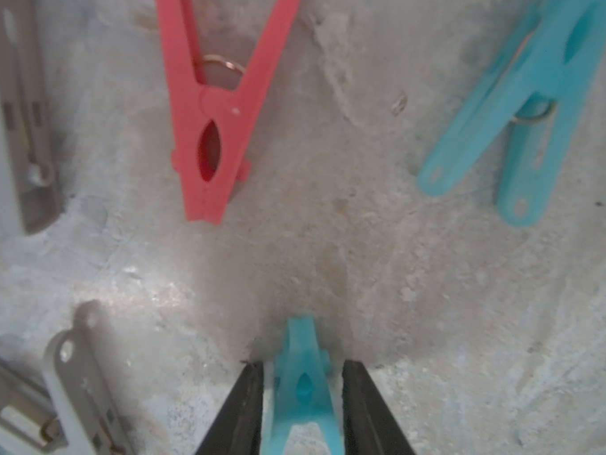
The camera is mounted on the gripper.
the teal peg @ (305, 387) from gripper fingertips: 1cm
